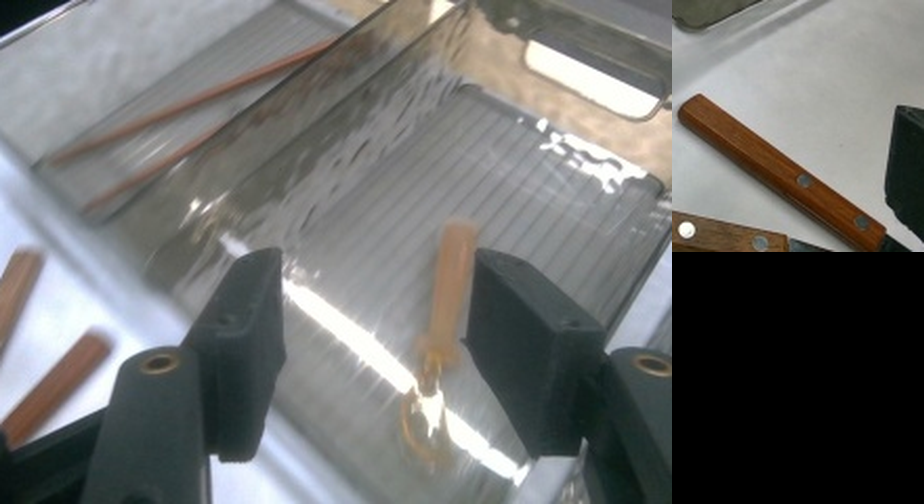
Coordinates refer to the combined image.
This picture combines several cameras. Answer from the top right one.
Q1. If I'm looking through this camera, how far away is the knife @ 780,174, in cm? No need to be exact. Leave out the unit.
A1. 18

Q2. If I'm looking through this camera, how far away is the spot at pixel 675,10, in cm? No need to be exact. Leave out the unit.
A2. 22

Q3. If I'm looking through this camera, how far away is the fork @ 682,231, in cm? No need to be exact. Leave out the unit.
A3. 15

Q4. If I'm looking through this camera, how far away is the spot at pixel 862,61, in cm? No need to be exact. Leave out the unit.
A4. 26

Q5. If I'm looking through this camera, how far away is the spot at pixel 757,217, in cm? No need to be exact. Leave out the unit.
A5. 17

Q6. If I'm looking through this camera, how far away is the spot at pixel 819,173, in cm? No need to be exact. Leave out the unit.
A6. 20

